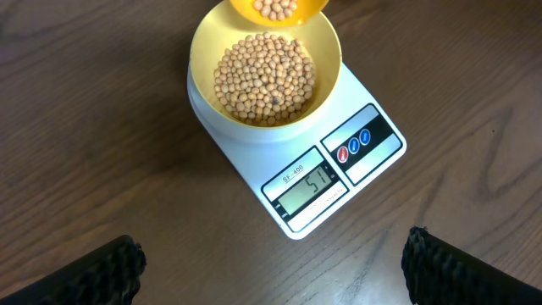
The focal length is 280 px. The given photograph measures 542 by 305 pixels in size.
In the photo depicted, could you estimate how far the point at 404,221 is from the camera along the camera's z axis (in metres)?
0.275

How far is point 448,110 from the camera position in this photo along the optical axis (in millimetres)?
300

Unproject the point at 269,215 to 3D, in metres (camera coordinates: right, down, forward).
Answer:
(-0.004, 0.062, 0.273)

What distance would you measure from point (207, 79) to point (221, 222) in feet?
0.446

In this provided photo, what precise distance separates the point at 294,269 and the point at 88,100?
0.277 meters

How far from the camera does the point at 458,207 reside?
280 millimetres

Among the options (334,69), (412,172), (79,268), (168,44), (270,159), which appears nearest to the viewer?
(79,268)

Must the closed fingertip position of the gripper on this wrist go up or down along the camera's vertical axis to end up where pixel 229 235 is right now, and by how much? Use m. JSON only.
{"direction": "down", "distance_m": 0.047}

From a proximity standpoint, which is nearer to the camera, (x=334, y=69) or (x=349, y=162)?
(x=334, y=69)

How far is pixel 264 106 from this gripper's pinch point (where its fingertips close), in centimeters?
16.5

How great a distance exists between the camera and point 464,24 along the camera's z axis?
323mm

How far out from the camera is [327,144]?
0.267 m

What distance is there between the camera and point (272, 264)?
264 millimetres

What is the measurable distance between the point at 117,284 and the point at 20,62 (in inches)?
13.61

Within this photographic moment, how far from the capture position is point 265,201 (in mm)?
255

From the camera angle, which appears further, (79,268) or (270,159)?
(270,159)

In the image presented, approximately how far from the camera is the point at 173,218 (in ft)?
0.886

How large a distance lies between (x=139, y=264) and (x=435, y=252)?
3.82 inches

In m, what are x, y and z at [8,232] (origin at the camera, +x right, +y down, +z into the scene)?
(-0.256, 0.077, 0.264)

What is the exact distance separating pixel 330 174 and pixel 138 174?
19.2cm

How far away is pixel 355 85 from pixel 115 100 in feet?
0.831

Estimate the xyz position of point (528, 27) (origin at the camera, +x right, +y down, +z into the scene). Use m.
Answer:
(0.302, -0.149, 0.324)

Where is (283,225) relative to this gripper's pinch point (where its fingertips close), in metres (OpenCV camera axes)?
(0.010, 0.033, 0.160)

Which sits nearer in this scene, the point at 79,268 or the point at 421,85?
the point at 79,268

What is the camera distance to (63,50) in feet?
0.995

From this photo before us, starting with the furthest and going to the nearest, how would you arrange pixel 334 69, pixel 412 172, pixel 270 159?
1. pixel 412 172
2. pixel 270 159
3. pixel 334 69

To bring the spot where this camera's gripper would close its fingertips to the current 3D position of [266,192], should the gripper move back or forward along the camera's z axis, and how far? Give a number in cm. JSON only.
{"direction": "forward", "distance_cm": 16.1}
